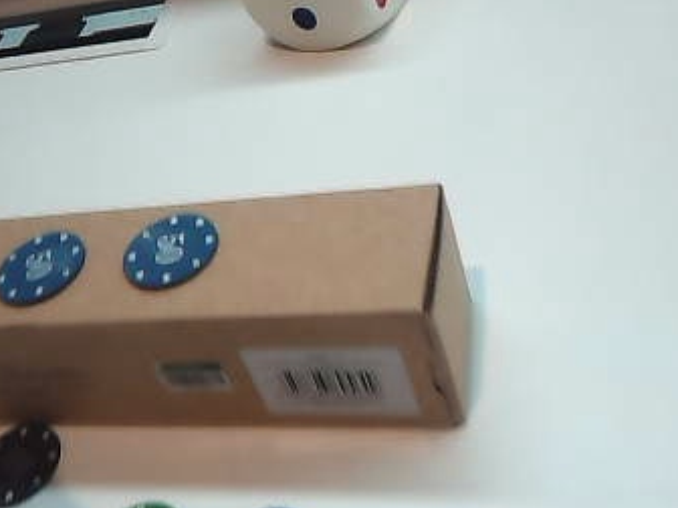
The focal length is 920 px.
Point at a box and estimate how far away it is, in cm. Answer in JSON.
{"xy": [327, 313], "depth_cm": 31.1}
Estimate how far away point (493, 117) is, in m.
0.464
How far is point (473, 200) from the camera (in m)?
0.426
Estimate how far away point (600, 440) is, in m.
0.324
